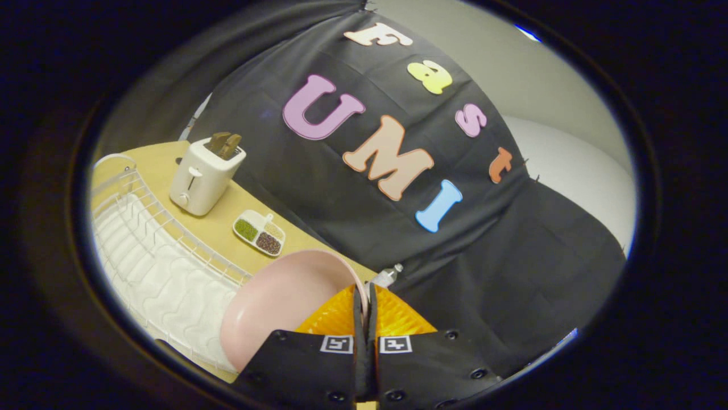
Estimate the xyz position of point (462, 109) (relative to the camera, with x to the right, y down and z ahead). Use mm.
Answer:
(555, -688, 815)

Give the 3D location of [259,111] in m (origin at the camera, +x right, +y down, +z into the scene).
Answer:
(-0.490, -0.524, 0.620)

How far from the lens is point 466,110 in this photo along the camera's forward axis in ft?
2.717

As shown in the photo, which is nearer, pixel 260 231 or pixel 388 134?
pixel 260 231

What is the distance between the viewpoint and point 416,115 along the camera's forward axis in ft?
2.571

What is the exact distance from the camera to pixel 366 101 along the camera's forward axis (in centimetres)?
71.6

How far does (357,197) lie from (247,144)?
0.602 meters

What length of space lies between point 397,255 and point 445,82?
118.5 cm

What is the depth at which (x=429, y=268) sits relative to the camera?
1.068m

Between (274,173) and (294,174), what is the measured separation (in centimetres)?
9.7

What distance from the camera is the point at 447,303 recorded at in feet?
3.077

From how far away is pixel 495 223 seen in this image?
3.640 feet

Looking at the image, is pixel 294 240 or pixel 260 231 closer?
pixel 260 231

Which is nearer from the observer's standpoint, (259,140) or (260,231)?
(260,231)

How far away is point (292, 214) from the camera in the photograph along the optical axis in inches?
33.02

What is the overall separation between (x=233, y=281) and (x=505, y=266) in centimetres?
127.9

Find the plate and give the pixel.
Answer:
(278, 304)

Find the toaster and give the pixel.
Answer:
(203, 177)

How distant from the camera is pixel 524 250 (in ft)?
2.719
